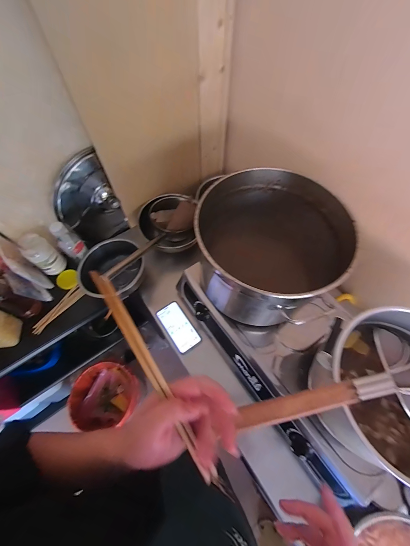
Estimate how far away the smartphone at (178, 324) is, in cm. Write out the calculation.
Edge pixels: (164, 307), (192, 348)
Actual size across the line of sight ≈ 16.6 cm
Size in the image = √((192 − 164)² + (348 − 307)²) = 50 px
Focal length ≈ 240 px
Depth = focal length × actual size ÷ size in the image = 240 × 16.6 ÷ 50 = 79.7 cm
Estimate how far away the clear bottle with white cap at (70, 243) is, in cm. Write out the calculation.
Edge pixels: (50, 224), (83, 256)
Actual size across the line of sight ≈ 15.5 cm
Size in the image = √((83 − 50)² + (256 − 224)²) = 46 px
Depth = focal length × actual size ÷ size in the image = 240 × 15.5 ÷ 46 = 80.9 cm
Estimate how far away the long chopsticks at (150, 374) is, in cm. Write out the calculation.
Edge pixels: (95, 271), (215, 483)
Actual size across the line of sight ≈ 26.2 cm
Size in the image = √((215 − 95)² + (483 − 271)²) = 244 px
Depth = focal length × actual size ÷ size in the image = 240 × 26.2 ÷ 244 = 25.8 cm
